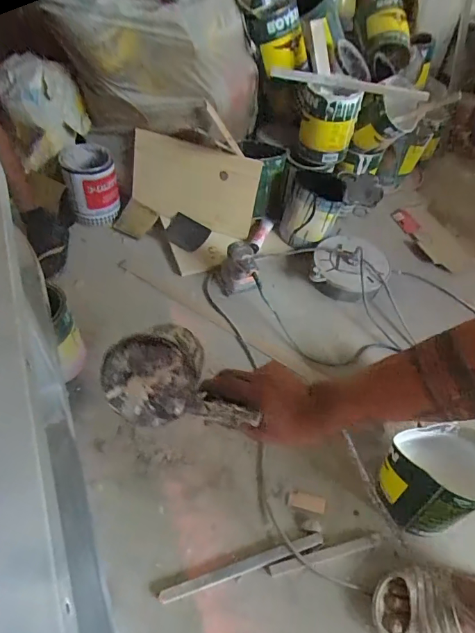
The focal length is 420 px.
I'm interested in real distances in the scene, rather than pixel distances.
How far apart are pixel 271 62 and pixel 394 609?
1303 mm

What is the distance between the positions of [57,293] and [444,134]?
4.996 feet

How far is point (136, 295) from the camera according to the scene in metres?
1.186

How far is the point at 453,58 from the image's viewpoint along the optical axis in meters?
1.595

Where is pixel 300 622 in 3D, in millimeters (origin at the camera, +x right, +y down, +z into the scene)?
(110, 535, 726)

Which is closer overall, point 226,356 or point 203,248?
point 226,356

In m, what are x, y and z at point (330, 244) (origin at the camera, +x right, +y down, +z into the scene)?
(0.290, -0.225, 1.297)

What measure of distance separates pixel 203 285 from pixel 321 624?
82.3 centimetres

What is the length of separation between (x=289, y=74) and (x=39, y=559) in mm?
1250

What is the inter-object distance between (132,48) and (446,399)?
110.3 centimetres

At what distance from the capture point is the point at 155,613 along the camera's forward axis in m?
0.704

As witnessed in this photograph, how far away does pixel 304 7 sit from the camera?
3.959 feet

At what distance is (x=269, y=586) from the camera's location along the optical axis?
754 mm

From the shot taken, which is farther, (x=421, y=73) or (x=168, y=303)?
(x=421, y=73)

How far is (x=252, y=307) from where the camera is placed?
1.150 m

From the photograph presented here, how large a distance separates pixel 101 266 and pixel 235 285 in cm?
39.9

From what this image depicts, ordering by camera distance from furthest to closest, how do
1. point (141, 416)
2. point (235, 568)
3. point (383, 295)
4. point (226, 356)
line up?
point (383, 295)
point (226, 356)
point (235, 568)
point (141, 416)

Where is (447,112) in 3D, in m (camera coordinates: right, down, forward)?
(0.747, -0.724, 1.475)

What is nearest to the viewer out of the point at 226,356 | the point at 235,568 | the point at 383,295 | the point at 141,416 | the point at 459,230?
the point at 141,416

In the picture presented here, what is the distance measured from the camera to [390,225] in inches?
55.81

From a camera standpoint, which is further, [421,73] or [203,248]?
[421,73]

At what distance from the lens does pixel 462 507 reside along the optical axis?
2.316 feet

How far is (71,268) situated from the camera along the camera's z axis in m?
1.224
